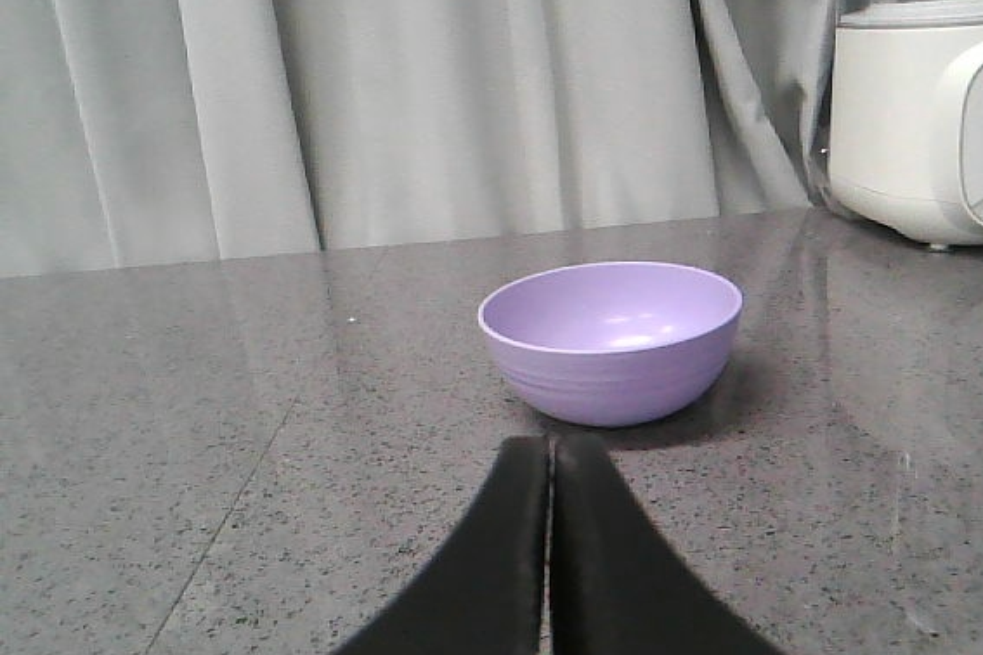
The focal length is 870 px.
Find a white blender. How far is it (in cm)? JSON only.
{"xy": [968, 137], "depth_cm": 60.0}
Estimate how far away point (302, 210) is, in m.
0.815
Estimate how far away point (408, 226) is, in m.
0.836
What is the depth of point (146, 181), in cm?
80.9
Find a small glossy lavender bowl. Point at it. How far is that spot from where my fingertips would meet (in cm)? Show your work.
Where the fingertips would meet: pixel (556, 500), depth: about 12.0 cm
Small glossy lavender bowl: pixel (626, 316), depth: about 49.9 cm
Forward = object depth - fingertip depth = 49.9 - 12.0 = 37.9 cm
Right of the fingertips: about 4.0 cm
Down from the fingertips: about -1.1 cm
Total distance = sqrt(forward^2 + right^2 + down^2) = sqrt(37.9^2 + 4.0^2 + (-1.1)^2) = 38.1 cm
